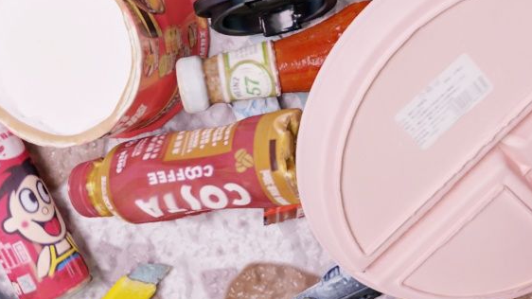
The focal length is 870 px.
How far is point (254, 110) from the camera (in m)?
0.557
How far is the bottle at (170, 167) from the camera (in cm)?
55.7
